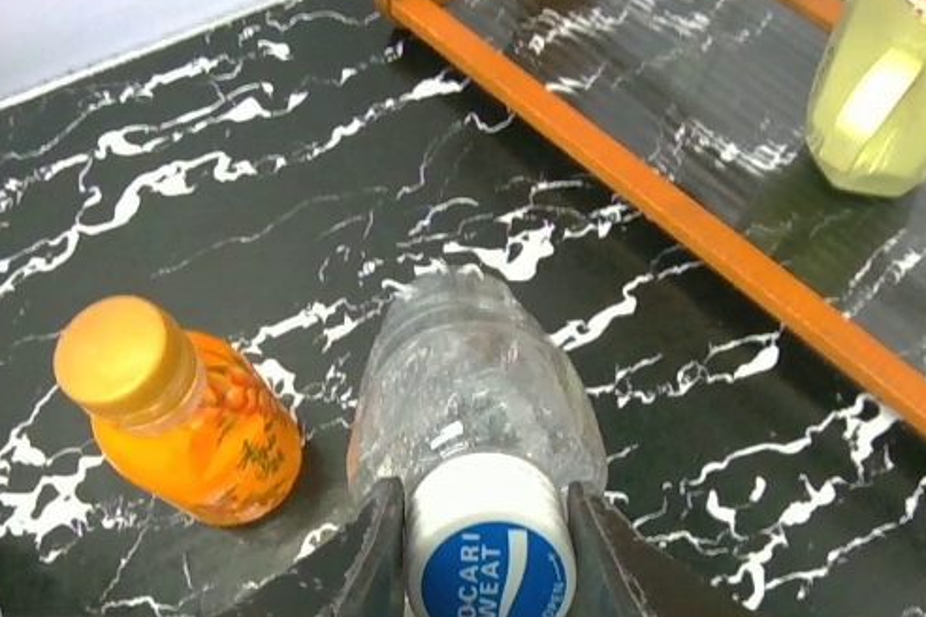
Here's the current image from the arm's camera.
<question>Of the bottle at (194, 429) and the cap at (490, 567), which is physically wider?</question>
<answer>bottle</answer>
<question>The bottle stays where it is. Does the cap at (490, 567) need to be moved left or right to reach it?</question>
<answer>left</answer>
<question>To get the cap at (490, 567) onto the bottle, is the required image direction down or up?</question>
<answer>up</answer>
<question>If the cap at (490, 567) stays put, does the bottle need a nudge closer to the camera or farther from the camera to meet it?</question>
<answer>closer</answer>
